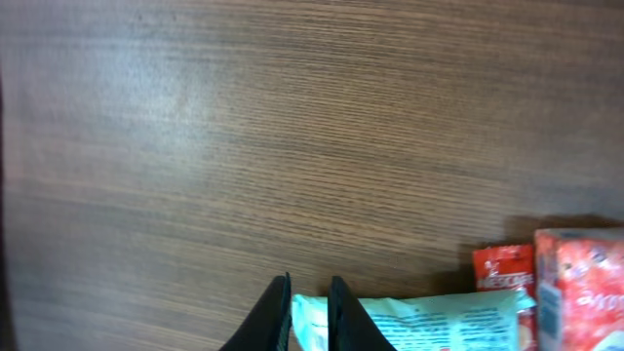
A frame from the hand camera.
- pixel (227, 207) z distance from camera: 203 millimeters
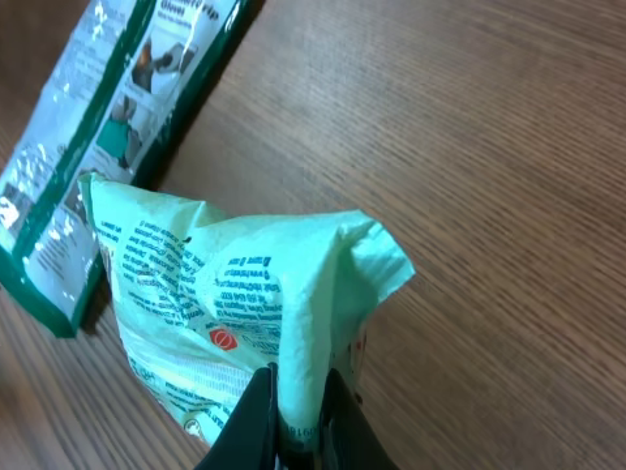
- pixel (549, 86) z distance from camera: 183 millimeters
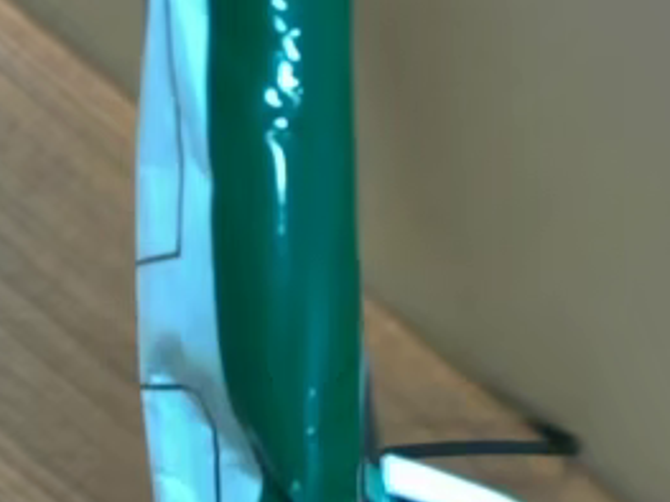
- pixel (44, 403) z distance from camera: 241 millimeters
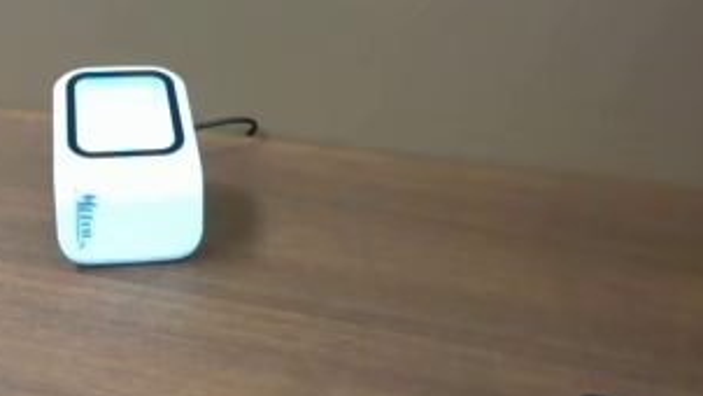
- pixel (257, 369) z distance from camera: 386 millimeters
